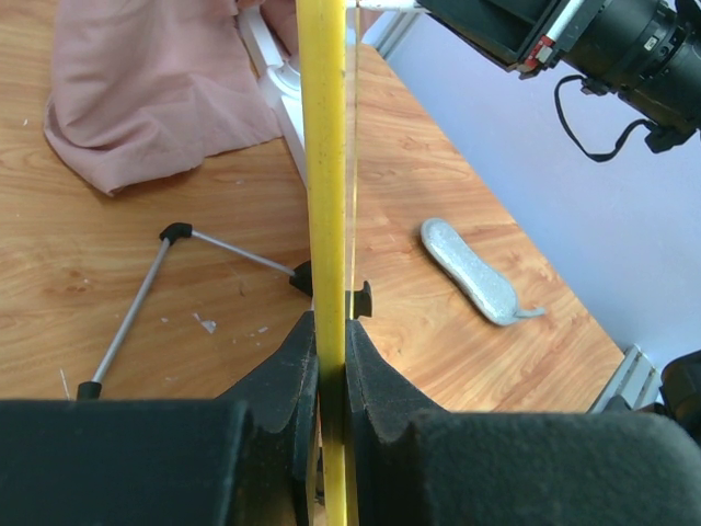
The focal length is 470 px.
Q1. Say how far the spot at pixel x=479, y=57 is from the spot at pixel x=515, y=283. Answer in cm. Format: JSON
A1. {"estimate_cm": 45.9}

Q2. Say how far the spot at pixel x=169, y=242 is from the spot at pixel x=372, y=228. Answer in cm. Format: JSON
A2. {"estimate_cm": 23.7}

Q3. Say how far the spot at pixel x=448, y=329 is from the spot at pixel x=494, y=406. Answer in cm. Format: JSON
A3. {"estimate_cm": 8.4}

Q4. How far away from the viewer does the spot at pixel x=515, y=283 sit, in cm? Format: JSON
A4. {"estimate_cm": 64.6}

